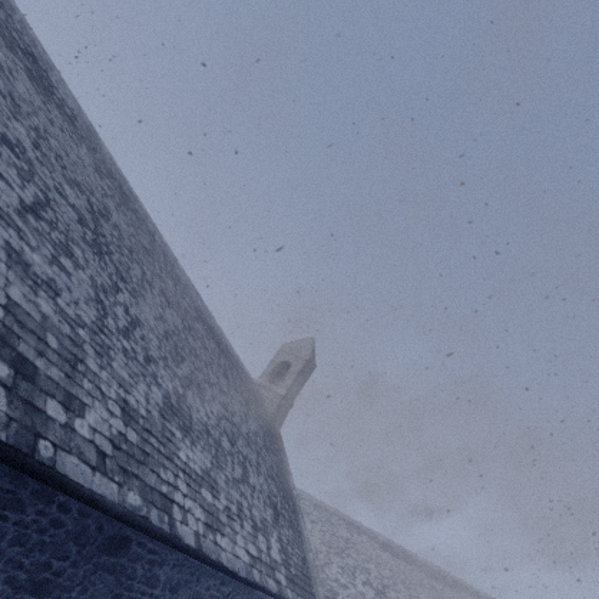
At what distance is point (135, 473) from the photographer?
22.3 ft

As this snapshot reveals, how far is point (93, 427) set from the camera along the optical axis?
20.4 feet

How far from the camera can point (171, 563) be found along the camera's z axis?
24.6ft

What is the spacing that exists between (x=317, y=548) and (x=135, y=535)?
2448 centimetres

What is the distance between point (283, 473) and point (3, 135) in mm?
15011

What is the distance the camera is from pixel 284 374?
73.5 ft

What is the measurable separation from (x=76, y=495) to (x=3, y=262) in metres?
3.00

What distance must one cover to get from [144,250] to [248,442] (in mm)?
6779

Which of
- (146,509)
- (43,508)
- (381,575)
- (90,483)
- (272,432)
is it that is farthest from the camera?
(381,575)

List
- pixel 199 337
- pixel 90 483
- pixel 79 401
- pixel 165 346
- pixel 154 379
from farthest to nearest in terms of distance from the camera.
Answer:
pixel 199 337
pixel 165 346
pixel 154 379
pixel 79 401
pixel 90 483

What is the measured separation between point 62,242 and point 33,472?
13.2ft

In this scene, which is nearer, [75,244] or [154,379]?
[75,244]

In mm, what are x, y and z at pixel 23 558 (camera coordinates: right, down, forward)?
(-3299, 3108, 5145)

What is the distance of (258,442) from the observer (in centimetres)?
1596

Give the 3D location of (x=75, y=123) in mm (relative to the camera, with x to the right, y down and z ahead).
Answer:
(-4998, -3795, 10984)

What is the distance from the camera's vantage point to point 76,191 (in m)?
9.30

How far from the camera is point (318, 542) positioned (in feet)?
92.0

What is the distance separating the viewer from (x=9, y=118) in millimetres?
7863

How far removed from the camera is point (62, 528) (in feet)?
18.1

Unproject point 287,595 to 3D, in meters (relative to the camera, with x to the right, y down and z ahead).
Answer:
(-0.35, 8.50, 12.06)

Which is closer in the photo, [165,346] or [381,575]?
[165,346]

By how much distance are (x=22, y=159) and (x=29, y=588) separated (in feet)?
20.5
